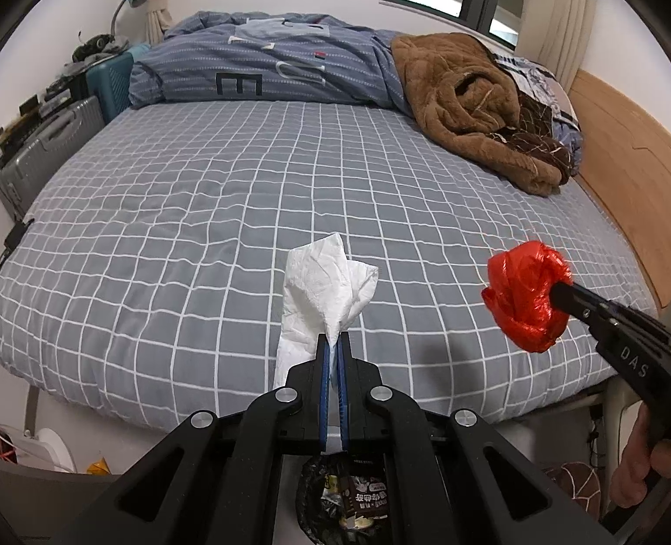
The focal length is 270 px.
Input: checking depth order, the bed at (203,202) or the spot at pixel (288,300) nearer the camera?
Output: The spot at pixel (288,300).
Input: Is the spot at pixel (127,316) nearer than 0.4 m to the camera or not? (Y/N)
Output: Y.
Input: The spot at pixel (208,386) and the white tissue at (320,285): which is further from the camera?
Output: The spot at pixel (208,386).
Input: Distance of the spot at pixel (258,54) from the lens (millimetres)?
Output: 604 mm.
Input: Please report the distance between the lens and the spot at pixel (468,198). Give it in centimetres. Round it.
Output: 50 cm.
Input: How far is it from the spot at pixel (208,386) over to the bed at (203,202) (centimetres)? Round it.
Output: 28 cm.
